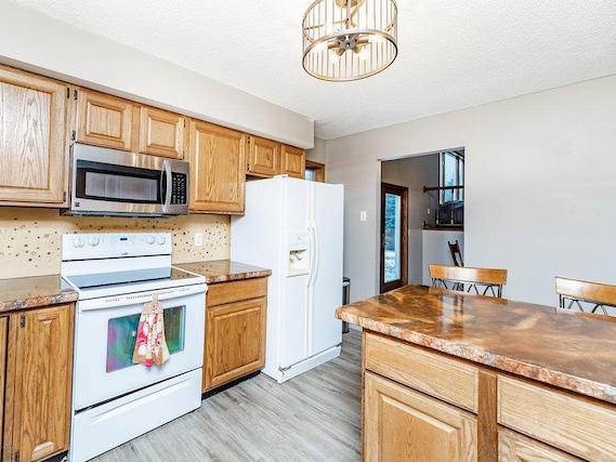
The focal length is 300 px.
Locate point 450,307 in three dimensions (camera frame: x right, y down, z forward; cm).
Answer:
(67, 36, 145)

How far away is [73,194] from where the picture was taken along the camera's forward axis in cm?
182

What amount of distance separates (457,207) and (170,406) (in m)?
5.41

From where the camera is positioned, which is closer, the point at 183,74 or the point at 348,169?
the point at 183,74

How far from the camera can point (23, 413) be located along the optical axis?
145 cm

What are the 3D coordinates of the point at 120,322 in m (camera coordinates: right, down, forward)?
(-1.09, 0.54, 1.74)

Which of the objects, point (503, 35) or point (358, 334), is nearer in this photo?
point (503, 35)

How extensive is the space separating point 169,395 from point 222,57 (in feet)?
7.65

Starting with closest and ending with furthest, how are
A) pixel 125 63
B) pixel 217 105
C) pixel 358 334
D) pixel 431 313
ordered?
pixel 431 313, pixel 125 63, pixel 217 105, pixel 358 334

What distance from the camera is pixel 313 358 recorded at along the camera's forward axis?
9.15 feet

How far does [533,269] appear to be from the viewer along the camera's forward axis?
8.84 ft

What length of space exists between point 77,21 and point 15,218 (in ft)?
4.18

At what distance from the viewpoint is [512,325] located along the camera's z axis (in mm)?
1219

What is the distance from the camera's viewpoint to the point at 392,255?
5.32m

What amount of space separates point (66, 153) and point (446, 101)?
3.07 meters

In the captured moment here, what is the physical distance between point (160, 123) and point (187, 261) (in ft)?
3.90

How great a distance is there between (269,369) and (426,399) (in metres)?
1.75

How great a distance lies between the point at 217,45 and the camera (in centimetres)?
200

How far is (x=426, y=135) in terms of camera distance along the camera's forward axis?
331cm

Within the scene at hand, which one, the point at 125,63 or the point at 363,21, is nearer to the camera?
the point at 363,21

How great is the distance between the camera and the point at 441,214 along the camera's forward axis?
5931 mm

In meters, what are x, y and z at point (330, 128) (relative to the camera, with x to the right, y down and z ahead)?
(0.27, -1.25, 3.71)

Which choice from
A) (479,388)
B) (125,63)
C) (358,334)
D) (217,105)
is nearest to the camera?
(479,388)
